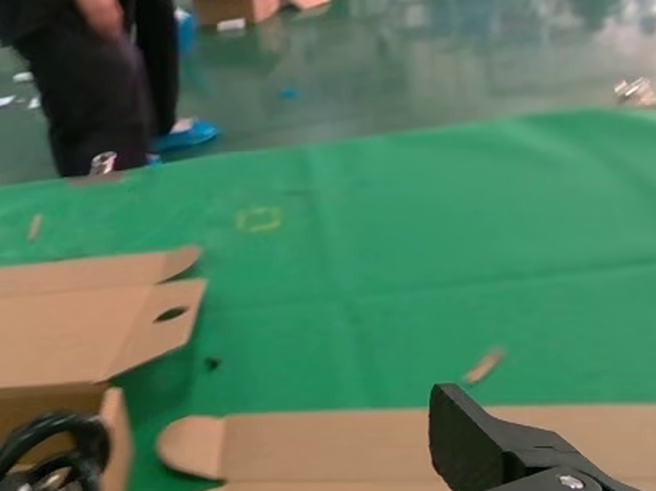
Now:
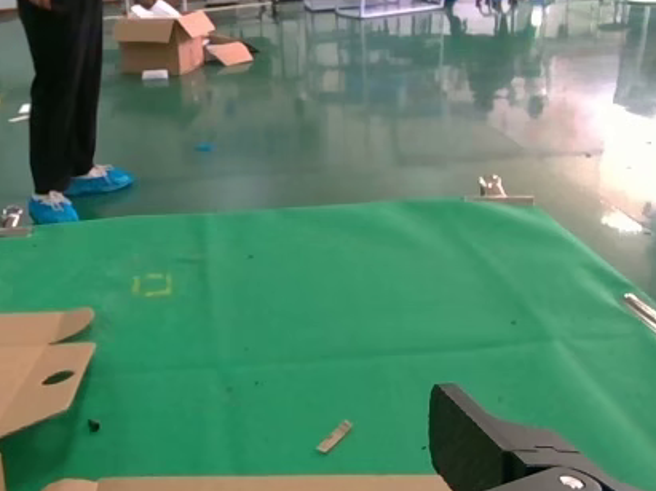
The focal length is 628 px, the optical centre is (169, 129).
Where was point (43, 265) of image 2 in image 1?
[142, 207]
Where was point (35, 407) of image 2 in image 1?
[150, 344]
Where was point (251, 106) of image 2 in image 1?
[332, 48]
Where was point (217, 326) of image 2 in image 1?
[334, 256]
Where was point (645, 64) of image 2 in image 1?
out of view
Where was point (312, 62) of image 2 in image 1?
out of view
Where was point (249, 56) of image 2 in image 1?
out of view
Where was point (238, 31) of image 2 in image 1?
out of view
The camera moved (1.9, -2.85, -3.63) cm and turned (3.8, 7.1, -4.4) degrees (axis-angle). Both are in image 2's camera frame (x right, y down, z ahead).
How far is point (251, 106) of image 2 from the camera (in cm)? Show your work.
In image 1: (332, 48)
Lens distortion: small
Corrected for the turn = (332, 48) rotated by (-3.8, -7.1, 4.4) degrees = (254, 101)
Disparity in y = 101 - 106 = -5 px, too small to triangulate
Depth by eye: about 365.6 cm
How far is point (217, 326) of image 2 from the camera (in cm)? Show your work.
In image 1: (334, 256)
Lens distortion: small
Corrected for the turn = (334, 256) rotated by (-3.8, -7.1, 4.4) degrees = (243, 306)
Disparity in x = 243 - 217 = 26 px
Pixels from centre = 243 - 169 = 74 px
Depth = (focal length * move right - pixels from centre * move ahead) / disparity = (628 * 1.9 - 74 * (-3.63)) / 26 = (1193.2 - (-268.62)) / 26 = 1461.82 / 26 = 56.2 cm
